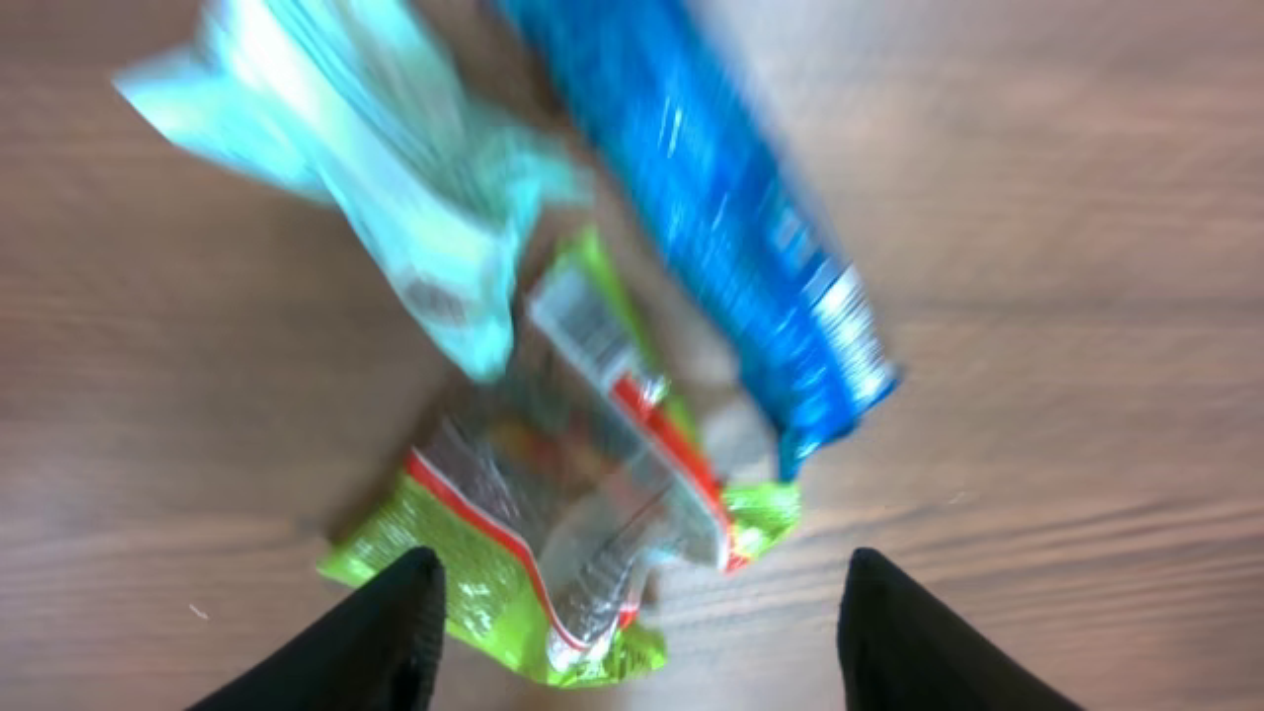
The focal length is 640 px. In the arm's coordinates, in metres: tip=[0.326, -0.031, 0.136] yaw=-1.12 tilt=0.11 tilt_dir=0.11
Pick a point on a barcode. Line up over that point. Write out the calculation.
Barcode: pixel (573, 315)
Where the gripper would land: (619, 335)
Offset right in the picture ≈ -0.015 m
Offset up in the picture ≈ 0.006 m
Picture right, in the arm's axes = (cos(yaw), sin(yaw)) = (cos(-1.12), sin(-1.12)) = (0.436, -0.900)
Picture up, in the arm's axes = (-sin(yaw), cos(yaw)) = (0.900, 0.436)
Move = offset right · picture right + offset up · picture up = -0.015 · (0.436, -0.900) + 0.006 · (0.900, 0.436) = (-0.001, 0.016) m
New position = tip + move = (0.326, -0.031) + (-0.001, 0.016) = (0.325, -0.015) m
Distance to move = √((-0.001)² + 0.016²) = 0.016 m
Lined up to begin with (within 0.02 m)? 0.016 < 0.02, so yes
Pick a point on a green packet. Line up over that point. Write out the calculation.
Green packet: pixel (559, 494)
Where the gripper would land: (619, 335)
Offset right in the picture ≈ -0.019 m
Offset up in the picture ≈ -0.045 m
Picture right, in the arm's axes = (cos(yaw), sin(yaw)) = (cos(-1.12), sin(-1.12)) = (0.436, -0.900)
Picture up, in the arm's axes = (-sin(yaw), cos(yaw)) = (0.900, 0.436)
Move = offset right · picture right + offset up · picture up = -0.019 · (0.436, -0.900) + (-0.045) · (0.900, 0.436) = (-0.049, -0.003) m
New position = tip + move = (0.326, -0.031) + (-0.049, -0.003) = (0.277, -0.034) m
Distance to move = √((-0.049)² + (-0.003)²) = 0.049 m
Lined up to begin with (within 0.02 m)? 0.049 ≥ 0.02, so no
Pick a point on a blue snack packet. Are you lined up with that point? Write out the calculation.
Blue snack packet: pixel (652, 97)
Where the gripper would land: (619, 335)
Offset right in the picture ≈ 0.008 m
Offset up in the picture ≈ 0.070 m
Picture right, in the arm's axes = (cos(yaw), sin(yaw)) = (cos(-1.12), sin(-1.12)) = (0.436, -0.900)
Picture up, in the arm's axes = (-sin(yaw), cos(yaw)) = (0.900, 0.436)
Move = offset right · picture right + offset up · picture up = 0.008 · (0.436, -0.900) + 0.070 · (0.900, 0.436) = (0.066, 0.023) m
New position = tip + move = (0.326, -0.031) + (0.066, 0.023) = (0.392, -0.008) m
Distance to move = √(0.066² + 0.023²) = 0.070 m
Lined up (within 0.02 m)? 0.070 ≥ 0.02, so no
